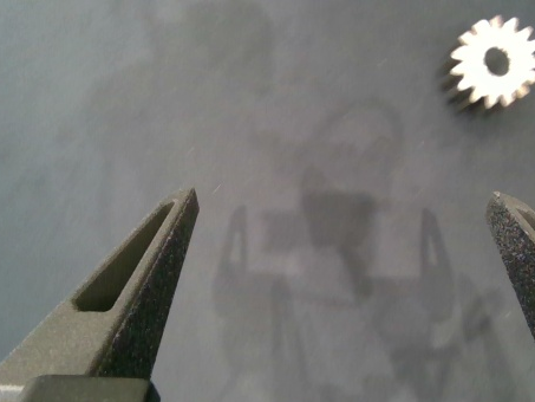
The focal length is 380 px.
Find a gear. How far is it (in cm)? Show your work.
Location: (493, 84)
Edges: (461, 92), (531, 33)
Size in pixels = √((531 - 461)² + (92 - 33)²) = 92 px
True size ≈ 4.5 cm
Distance = focal length × true size / size in pixels = 380 × 4.5 / 92 = 18.6 cm
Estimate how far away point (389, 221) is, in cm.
21.1
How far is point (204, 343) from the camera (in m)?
0.21
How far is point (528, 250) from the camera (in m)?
0.10
